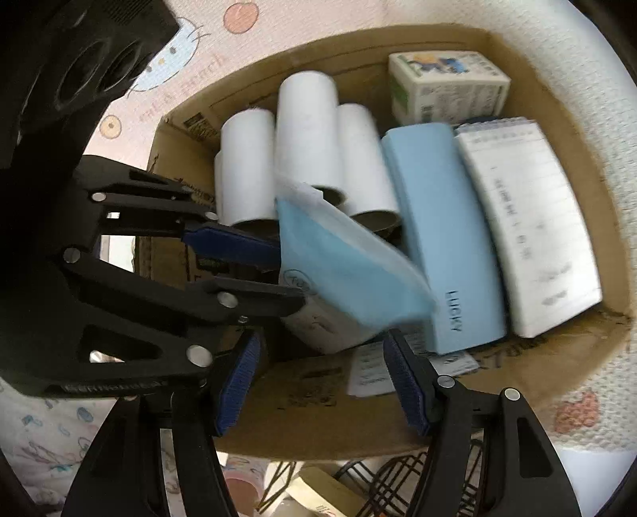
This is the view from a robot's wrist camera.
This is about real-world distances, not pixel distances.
Question: Next, the distance between the point at (164,102) and the point at (146,96). Roughly is fine.
Answer: The direct distance between the point at (164,102) and the point at (146,96) works out to 5cm.

Question: Next, the distance between the point at (520,253) and the point at (340,229). Roughly is fine.
Answer: The direct distance between the point at (520,253) and the point at (340,229) works out to 12cm.

Question: Next, the distance between the point at (488,256) and the point at (440,171). Roughly is fine.
Answer: The direct distance between the point at (488,256) and the point at (440,171) works out to 7cm.

Question: How far does the point at (440,171) lie from the point of view of this shot? Roughly is fine.
Answer: The point at (440,171) lies at roughly 15cm from the camera.

Question: Which one is deeper in the image, the point at (340,229) or the point at (488,256)?
Answer: Measured from the camera, the farther of the point at (488,256) and the point at (340,229) is the point at (488,256).

Question: the point at (164,102) vs the point at (520,253), which is further away
Answer: Between the point at (164,102) and the point at (520,253), the greater distance from the camera belongs to the point at (164,102).

Question: Is the point at (316,229) further away from the camera than the point at (146,96)?
Answer: no

